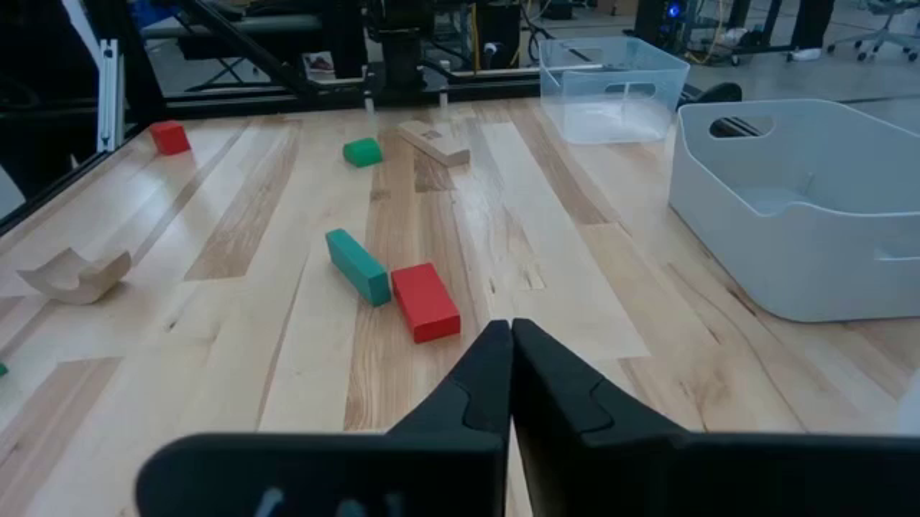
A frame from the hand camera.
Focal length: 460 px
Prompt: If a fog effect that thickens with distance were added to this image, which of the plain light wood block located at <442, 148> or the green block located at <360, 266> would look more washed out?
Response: the plain light wood block

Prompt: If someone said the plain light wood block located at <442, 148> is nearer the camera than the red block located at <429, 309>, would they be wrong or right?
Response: wrong

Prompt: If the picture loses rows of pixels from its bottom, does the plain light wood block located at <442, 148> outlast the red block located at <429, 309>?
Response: yes

